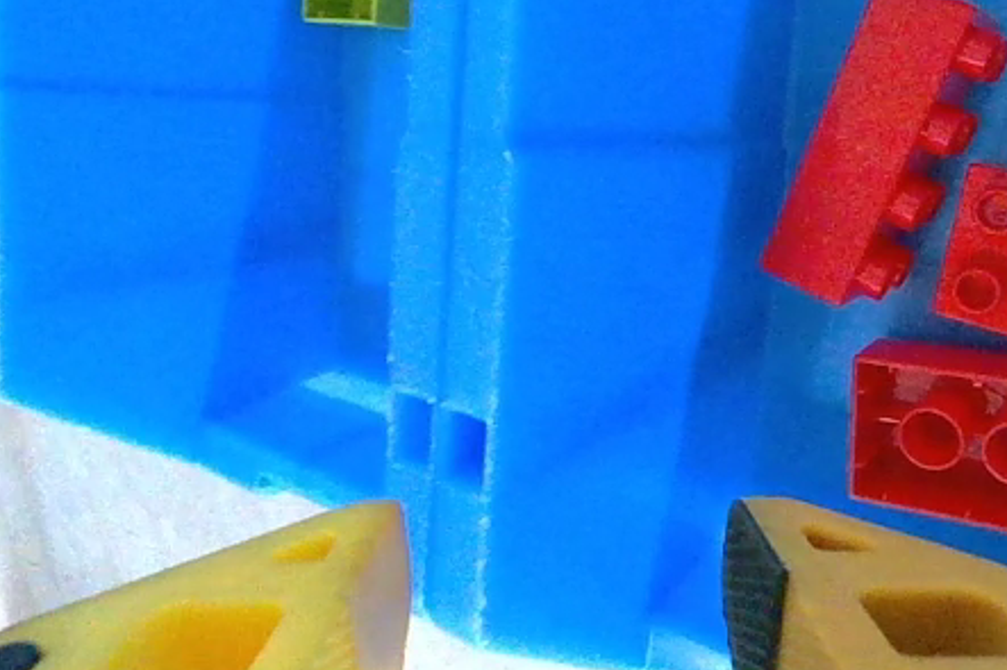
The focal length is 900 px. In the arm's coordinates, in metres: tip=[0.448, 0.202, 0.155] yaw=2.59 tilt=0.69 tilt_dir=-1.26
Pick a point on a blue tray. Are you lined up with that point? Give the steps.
Blue tray: at (435, 264)
Where the gripper would land, going straight down: (852, 362)
Error right in the image ~ -0.041 m
Error up in the image ~ 0.026 m
Image right, in the arm's axes = (cos(yaw), sin(yaw)) = (cos(2.59), sin(2.59)) = (-0.852, 0.524)
Image up, in the arm's axes = (-sin(yaw), cos(yaw)) = (-0.524, -0.852)
Move = error right * image right + error up * image up = -0.041 * (-0.852, 0.524) + 0.026 * (-0.524, -0.852) = (0.021, -0.044) m
New position = tip + move = (0.448, 0.202) + (0.021, -0.044) = (0.469, 0.158) m
Distance to move = sqrt(0.021**2 + (-0.044)**2) = 0.049 m
Lined up (within 0.02 m)? 0.049 >= 0.02, so no
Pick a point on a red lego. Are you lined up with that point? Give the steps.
Red lego: at (864, 191)
Where the gripper would land, going straight down: (852, 362)
Error right in the image ~ 0.004 m
Error up in the image ~ 0.036 m
Image right, in the arm's axes = (cos(yaw), sin(yaw)) = (cos(2.59), sin(2.59)) = (-0.852, 0.524)
Image up, in the arm's axes = (-sin(yaw), cos(yaw)) = (-0.524, -0.852)
Move = error right * image right + error up * image up = 0.004 * (-0.852, 0.524) + 0.036 * (-0.524, -0.852) = (-0.022, -0.029) m
New position = tip + move = (0.448, 0.202) + (-0.022, -0.029) = (0.426, 0.173) m
Distance to move = sqrt((-0.022)**2 + (-0.029)**2) = 0.036 m
Lined up (within 0.02 m)? 0.036 >= 0.02, so no
